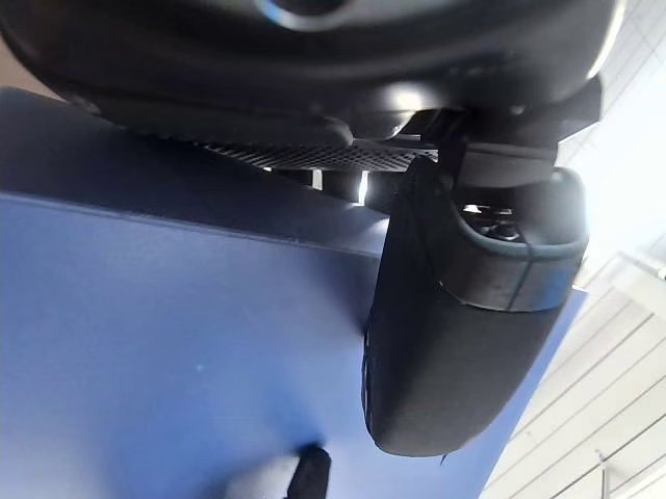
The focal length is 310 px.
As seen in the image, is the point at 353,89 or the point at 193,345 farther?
the point at 193,345

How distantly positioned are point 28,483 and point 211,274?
100 mm

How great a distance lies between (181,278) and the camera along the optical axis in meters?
0.085

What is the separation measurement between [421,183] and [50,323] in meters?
0.101

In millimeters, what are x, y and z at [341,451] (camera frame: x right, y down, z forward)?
(-2, 103, 172)

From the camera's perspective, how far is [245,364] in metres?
0.116

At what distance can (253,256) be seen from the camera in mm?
87

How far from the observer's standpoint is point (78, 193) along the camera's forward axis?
70mm

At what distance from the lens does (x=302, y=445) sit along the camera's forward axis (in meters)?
0.155

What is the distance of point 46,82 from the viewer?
0.156 feet

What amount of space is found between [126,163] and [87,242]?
0.025 m

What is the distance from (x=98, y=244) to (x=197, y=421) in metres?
0.080

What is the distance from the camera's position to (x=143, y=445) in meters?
0.115

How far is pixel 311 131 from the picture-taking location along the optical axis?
57mm

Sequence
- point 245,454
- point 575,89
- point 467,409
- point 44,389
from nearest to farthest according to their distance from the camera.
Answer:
point 575,89, point 467,409, point 44,389, point 245,454

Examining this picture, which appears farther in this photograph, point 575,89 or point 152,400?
point 152,400

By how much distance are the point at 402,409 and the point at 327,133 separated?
0.061 m

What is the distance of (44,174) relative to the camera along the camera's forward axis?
0.231 feet

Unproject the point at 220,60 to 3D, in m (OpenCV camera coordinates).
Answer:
(-0.018, -0.029, 0.044)

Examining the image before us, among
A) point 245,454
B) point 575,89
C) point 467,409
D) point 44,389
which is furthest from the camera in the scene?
point 245,454

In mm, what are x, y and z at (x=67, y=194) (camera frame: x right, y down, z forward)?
(-61, -15, 68)

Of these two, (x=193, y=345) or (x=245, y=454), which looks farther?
(x=245, y=454)

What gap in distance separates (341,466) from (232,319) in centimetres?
13.0
